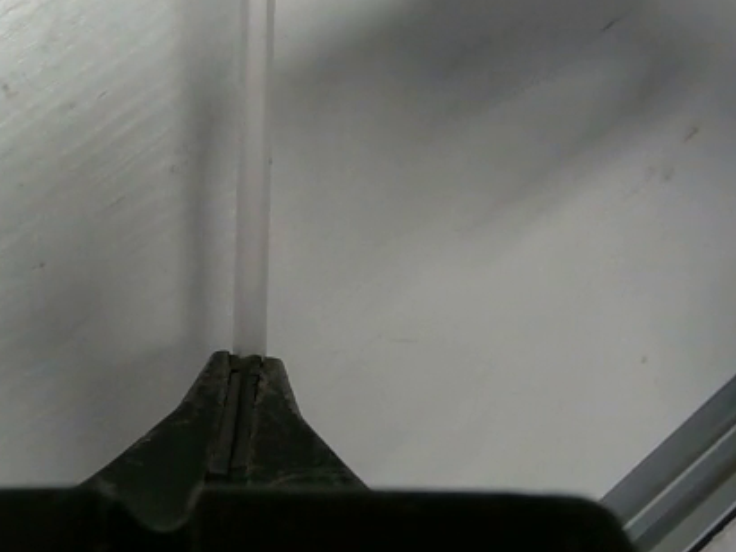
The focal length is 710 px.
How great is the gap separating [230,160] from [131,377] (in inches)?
2.38

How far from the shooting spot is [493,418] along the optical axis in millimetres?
241

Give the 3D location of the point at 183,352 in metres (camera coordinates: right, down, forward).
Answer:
(-0.048, 0.020, 0.179)

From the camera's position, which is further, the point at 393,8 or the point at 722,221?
the point at 722,221

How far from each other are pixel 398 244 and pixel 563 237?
6.2 cm

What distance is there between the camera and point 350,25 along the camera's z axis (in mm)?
180

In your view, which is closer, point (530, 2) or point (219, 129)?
point (219, 129)

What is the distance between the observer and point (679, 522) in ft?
1.01

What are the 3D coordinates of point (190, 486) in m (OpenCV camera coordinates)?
(-0.020, 0.024, 0.078)

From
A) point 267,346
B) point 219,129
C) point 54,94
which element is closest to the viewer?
point 54,94

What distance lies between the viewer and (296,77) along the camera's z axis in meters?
0.18

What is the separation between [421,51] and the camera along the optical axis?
0.19 m

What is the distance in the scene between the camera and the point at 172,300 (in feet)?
0.57

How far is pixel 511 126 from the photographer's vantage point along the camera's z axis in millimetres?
214

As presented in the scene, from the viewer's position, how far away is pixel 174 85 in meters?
0.16

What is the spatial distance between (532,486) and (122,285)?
0.17m

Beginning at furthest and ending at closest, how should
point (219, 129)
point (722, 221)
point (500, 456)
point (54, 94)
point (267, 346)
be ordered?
point (722, 221) > point (500, 456) > point (267, 346) > point (219, 129) > point (54, 94)

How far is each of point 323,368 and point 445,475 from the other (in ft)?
0.21

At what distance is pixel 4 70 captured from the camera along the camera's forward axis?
0.14 metres

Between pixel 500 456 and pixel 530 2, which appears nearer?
pixel 530 2

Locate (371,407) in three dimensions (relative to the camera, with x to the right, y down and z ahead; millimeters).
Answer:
(1, 40, 214)

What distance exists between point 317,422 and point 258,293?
0.151 ft

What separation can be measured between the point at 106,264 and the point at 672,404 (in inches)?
8.81
